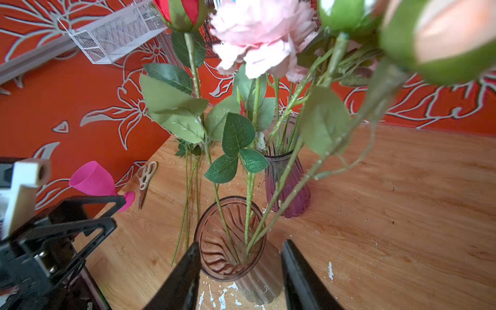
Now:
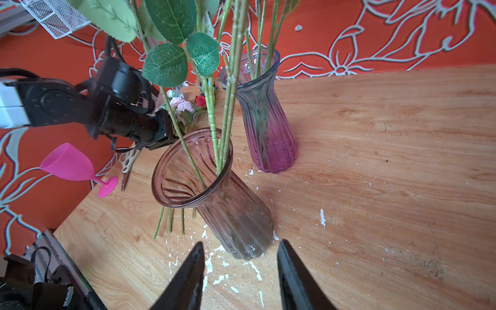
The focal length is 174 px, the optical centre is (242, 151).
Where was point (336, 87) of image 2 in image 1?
[350, 135]
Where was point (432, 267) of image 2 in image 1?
out of view
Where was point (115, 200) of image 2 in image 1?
[132, 218]
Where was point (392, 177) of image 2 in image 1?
[397, 240]
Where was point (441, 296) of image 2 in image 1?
out of view
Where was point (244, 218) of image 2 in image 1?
[263, 273]
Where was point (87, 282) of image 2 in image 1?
[105, 299]
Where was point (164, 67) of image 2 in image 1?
[222, 170]
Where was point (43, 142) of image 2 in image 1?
[71, 156]
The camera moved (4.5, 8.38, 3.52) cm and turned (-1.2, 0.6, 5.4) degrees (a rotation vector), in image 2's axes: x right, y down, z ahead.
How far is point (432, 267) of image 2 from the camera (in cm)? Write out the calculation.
In image 1: out of view, so can't triangulate
Depth by eye ≈ 23.0 cm
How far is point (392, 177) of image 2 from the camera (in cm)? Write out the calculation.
In image 1: (397, 240)
Lens distortion: small, but non-square pixels can throw off triangulation
Depth by eye ≈ 31.1 cm
